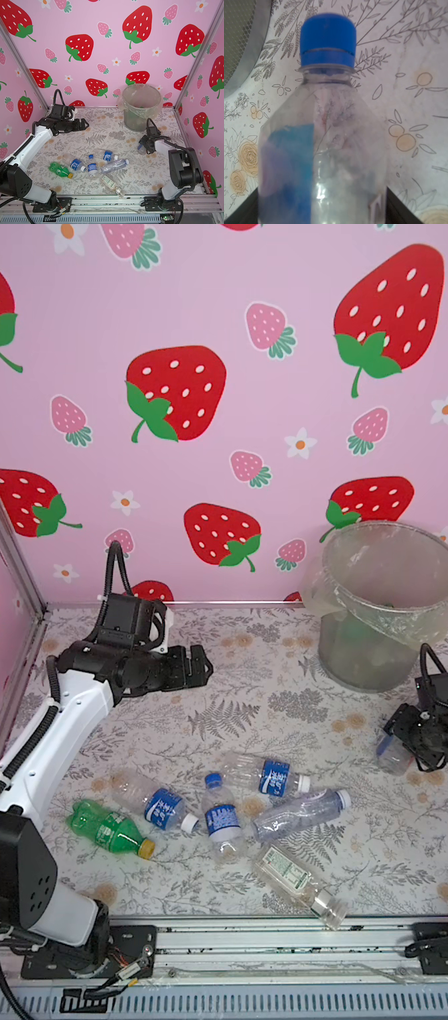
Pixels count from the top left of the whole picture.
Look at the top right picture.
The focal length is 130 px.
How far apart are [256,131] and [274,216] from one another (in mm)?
98

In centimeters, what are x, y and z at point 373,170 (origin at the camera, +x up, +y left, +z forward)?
(-3.5, -2.4, 8.6)

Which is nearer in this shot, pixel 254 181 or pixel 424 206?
pixel 424 206

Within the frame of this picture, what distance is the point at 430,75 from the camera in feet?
0.298

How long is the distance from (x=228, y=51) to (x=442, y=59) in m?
0.161

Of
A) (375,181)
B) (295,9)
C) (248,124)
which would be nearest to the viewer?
(375,181)

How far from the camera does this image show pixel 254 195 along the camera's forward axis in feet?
0.223

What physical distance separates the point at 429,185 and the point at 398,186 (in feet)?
0.063

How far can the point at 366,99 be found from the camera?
0.334 ft

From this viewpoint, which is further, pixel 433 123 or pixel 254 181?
pixel 254 181

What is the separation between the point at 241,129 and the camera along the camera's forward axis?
0.454 feet

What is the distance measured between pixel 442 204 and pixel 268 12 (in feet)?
0.667

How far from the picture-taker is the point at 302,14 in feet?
0.353

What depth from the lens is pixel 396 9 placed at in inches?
3.60

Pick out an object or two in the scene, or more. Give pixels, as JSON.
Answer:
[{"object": "blue-capped bottle", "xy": [323, 145]}]

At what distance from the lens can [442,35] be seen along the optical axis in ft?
0.286

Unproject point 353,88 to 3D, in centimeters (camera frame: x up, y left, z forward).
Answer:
(1.8, -1.3, 10.3)

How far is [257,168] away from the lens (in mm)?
137
